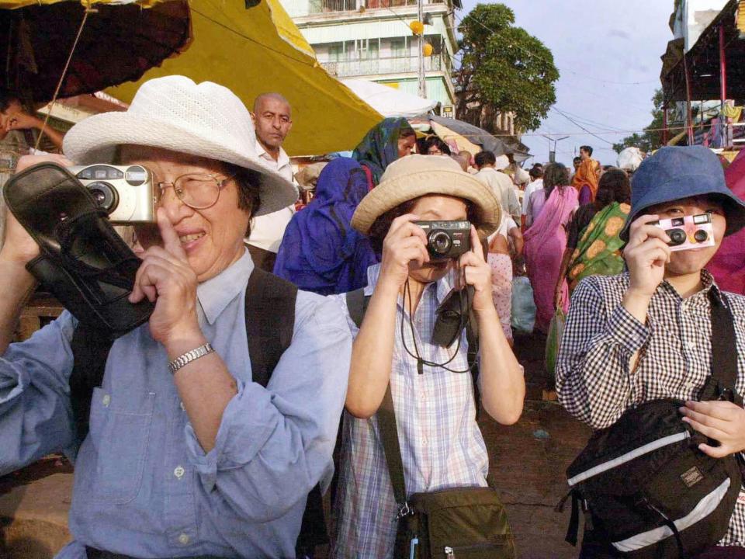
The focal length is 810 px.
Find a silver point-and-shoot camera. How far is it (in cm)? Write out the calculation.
Pixel: (120, 190)
Opposite edges: (76, 165), (154, 210)
Size in the image = √((154 − 76)² + (210 − 165)²) = 90 px
Physical size ≈ 12.3 cm
Depth = focal length × physical size / size in the image = 810 × 12.3 / 90 = 110.7 cm
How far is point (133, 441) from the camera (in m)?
1.124
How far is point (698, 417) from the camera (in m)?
1.324
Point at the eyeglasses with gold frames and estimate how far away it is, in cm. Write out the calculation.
Pixel: (194, 189)
Opposite edges: (155, 190), (234, 176)
Size in the image = √((234 − 155)² + (190 − 176)²) = 80 px
Physical size ≈ 11.9 cm
Depth = focal length × physical size / size in the image = 810 × 11.9 / 80 = 120.5 cm
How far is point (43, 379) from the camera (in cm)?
115.4
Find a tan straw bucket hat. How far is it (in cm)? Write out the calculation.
Pixel: (424, 184)
Opposite edges: (362, 198), (491, 190)
Size in the image = √((491 − 362)² + (198 − 190)²) = 129 px
Physical size ≈ 24.3 cm
Depth = focal length × physical size / size in the image = 810 × 24.3 / 129 = 152.6 cm
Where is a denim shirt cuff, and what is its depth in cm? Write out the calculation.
Pixel: (231, 435)
Opposite edges: (201, 479), (265, 389)
Size in the image = √((265 − 201)² + (479 − 389)²) = 110 px
Physical size ≈ 13.9 cm
Depth = focal length × physical size / size in the image = 810 × 13.9 / 110 = 102.4 cm
